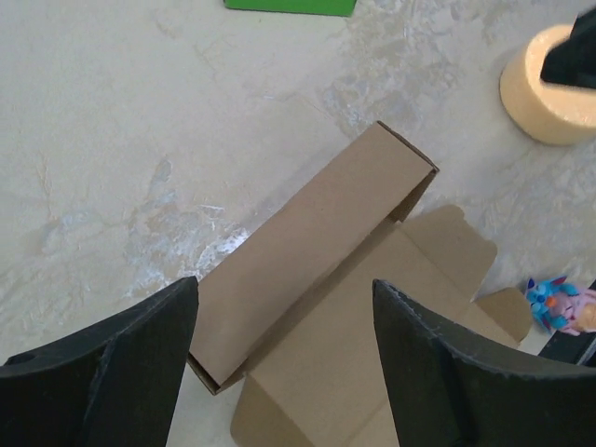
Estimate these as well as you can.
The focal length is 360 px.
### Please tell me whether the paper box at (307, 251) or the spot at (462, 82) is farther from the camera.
The spot at (462, 82)

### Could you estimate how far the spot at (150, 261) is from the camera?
28.8 centimeters

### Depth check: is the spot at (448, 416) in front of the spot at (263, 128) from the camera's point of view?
Yep

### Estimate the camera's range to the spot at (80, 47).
32.4 centimeters

